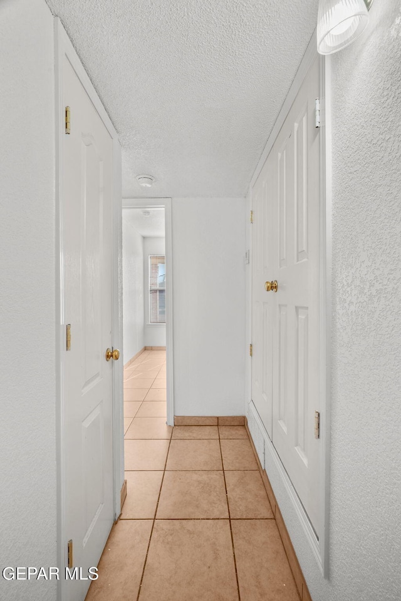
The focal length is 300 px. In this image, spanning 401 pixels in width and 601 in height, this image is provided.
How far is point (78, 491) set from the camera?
3.67ft

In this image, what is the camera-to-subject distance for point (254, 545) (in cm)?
146

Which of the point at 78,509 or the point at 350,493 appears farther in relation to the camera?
the point at 78,509

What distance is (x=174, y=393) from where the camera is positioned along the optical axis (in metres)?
2.84

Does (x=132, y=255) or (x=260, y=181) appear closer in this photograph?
(x=260, y=181)

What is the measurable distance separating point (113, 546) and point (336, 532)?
1117 mm

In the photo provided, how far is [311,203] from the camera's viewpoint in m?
1.08

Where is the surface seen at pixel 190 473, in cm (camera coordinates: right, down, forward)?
(-7, 118, 206)

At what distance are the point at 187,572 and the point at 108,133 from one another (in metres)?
2.09

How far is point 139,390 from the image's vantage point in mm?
3879

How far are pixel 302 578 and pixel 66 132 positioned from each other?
1.88 m

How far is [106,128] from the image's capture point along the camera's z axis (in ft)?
4.93

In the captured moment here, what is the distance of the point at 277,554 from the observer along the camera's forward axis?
4.63ft

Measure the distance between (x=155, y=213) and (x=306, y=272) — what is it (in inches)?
143

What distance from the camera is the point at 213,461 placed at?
221 cm

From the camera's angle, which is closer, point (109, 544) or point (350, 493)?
point (350, 493)

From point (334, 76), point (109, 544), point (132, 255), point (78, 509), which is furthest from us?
point (132, 255)

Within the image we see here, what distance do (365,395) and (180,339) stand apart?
2.16 metres

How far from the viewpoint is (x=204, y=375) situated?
2832 millimetres

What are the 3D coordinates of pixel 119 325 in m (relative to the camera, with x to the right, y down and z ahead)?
(-0.46, 0.14, 1.70)

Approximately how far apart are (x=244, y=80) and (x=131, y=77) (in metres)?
0.47

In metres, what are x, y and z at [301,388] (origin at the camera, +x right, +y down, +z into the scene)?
(0.41, 0.35, 1.21)

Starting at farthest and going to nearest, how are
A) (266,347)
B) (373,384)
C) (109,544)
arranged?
(266,347), (109,544), (373,384)
